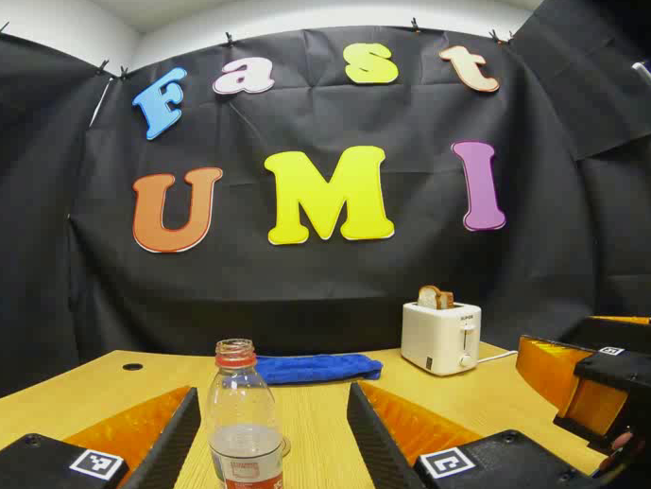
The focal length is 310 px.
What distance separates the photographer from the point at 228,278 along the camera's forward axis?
0.724 meters

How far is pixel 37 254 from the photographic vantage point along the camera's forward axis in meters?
0.590

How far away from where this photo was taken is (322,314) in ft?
2.413

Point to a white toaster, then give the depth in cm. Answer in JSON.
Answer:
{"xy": [441, 335], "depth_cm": 52.6}

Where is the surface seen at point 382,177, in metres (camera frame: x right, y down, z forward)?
(0.159, -0.209, 0.804)

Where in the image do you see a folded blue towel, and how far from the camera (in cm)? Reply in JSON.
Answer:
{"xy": [318, 367], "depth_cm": 58.0}

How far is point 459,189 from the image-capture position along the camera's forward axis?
2.654 ft

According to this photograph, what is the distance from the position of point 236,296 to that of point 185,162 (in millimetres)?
483

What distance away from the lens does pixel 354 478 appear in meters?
0.234

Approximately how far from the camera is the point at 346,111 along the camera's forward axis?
0.848 metres

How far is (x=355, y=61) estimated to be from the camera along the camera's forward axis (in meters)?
0.887

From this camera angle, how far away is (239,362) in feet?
0.571

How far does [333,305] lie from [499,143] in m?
0.777

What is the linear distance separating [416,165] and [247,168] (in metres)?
0.481

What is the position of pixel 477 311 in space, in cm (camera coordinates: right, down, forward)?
(30.3, 14.0, 52.6)

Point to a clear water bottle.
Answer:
(245, 434)

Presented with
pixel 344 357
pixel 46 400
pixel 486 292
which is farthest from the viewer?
pixel 486 292

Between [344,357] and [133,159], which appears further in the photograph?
[133,159]

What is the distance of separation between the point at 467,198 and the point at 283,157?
538 mm

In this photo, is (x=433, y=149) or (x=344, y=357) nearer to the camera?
(x=344, y=357)
